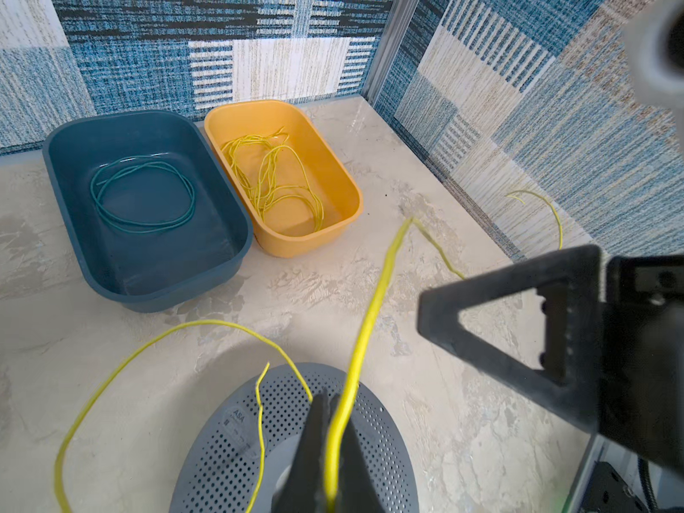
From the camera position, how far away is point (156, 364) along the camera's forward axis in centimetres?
29.8

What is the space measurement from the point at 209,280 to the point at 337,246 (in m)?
0.20

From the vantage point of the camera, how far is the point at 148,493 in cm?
25.3

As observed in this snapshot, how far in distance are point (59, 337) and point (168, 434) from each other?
5.72 inches

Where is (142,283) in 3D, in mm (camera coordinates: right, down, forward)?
(-233, 29, 327)

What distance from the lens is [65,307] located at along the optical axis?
294 mm

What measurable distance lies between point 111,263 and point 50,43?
257 millimetres

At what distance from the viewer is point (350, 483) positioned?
0.06 meters

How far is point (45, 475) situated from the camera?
0.24 m

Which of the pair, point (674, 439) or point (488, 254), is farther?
point (488, 254)

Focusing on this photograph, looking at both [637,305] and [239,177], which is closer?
[637,305]

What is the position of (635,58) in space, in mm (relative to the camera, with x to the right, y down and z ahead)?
(106, -67, 107)

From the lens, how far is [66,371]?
0.27m

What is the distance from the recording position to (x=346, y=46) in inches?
23.11

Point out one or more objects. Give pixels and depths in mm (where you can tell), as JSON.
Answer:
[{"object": "grey perforated spool", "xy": [226, 458], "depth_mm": 228}, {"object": "yellow bin", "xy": [248, 106], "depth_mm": 440}, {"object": "thin yellow cable", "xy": [374, 306]}, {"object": "coiled green wire", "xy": [141, 196]}, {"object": "blue bin", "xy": [70, 133], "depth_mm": 323}]

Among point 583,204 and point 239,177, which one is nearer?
point 239,177

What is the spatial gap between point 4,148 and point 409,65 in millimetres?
707

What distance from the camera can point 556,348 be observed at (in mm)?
118
